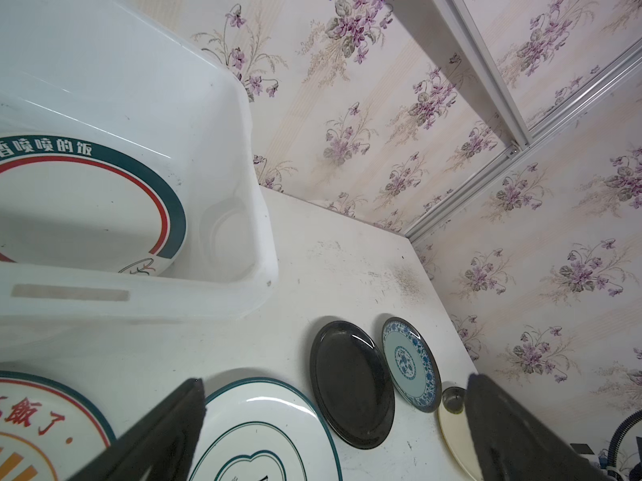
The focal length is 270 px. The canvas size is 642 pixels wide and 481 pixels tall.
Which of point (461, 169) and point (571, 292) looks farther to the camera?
point (461, 169)

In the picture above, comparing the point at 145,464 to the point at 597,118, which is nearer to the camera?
the point at 145,464

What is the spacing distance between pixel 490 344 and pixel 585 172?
1.486 ft

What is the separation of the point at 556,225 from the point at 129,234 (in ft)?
2.77

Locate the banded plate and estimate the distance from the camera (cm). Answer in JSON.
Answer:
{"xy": [66, 203], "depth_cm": 28.0}

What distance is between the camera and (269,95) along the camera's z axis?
442 millimetres

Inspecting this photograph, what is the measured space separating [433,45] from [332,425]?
22.42 inches

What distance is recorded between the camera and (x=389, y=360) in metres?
0.46

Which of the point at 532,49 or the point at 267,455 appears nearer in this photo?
the point at 267,455

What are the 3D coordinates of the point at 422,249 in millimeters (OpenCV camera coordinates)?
(337, 29, 872)

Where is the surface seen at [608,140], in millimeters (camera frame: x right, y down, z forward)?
(658, -213, 571)

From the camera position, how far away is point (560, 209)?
2.036 feet

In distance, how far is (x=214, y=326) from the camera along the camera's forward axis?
307 mm

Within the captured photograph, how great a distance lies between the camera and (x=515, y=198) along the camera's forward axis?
2.275ft

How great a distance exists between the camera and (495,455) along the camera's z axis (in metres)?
0.08

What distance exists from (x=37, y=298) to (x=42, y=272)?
0.035 ft

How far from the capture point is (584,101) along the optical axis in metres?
0.60

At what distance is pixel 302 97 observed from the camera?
462mm
